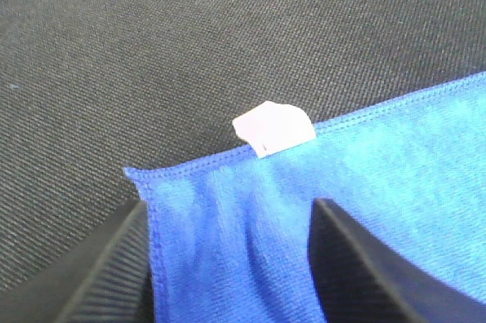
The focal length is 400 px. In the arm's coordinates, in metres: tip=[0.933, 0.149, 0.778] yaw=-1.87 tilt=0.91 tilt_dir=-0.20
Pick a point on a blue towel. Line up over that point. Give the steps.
Blue towel: pixel (404, 161)
Spot straight below the gripper: (238, 259)
Offset right in the image ≈ 0.071 m
Offset up in the image ≈ 0.040 m
Image right, in the arm's axes = (cos(yaw), sin(yaw)) = (cos(-1.87), sin(-1.87)) = (-0.295, -0.956)
Image up, in the arm's axes = (-sin(yaw), cos(yaw)) = (0.956, -0.295)
Move = offset right × image right + offset up × image up = 0.071 × (-0.295, -0.956) + 0.040 × (0.956, -0.295) = (0.017, -0.080) m
New position = tip + move = (0.933, 0.149) + (0.017, -0.080) = (0.950, 0.069) m
Distance to move = √(0.017² + (-0.080)²) = 0.082 m
Lined up before moving (within 0.02 m)? 0.082 ≥ 0.02, so no
